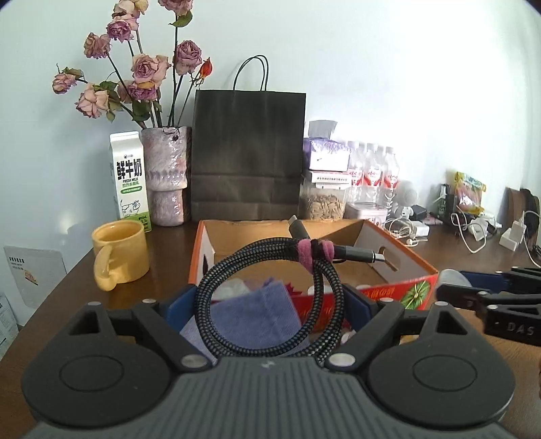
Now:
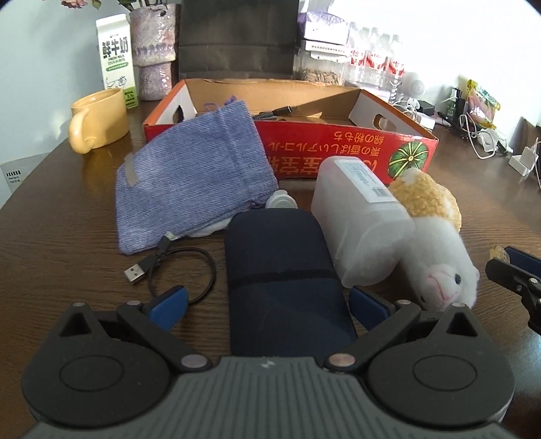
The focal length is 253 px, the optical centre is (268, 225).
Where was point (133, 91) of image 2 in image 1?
[146, 216]
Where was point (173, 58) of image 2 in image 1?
[185, 186]
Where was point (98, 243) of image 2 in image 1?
hidden
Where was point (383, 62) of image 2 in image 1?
[378, 178]
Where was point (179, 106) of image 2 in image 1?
[204, 256]
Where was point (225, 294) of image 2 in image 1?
out of view
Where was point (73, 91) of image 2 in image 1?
[83, 197]
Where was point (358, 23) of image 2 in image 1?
[355, 142]
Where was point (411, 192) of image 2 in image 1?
hidden
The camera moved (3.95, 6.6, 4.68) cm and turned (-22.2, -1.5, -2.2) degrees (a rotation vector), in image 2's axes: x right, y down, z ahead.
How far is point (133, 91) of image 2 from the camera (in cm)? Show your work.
In image 1: (146, 216)
Lens distortion: too large to triangulate
Estimated depth ≈ 44.9 cm
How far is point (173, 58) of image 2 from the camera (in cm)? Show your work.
In image 1: (185, 186)
Lens distortion: too large to triangulate
Estimated depth ≈ 44.4 cm
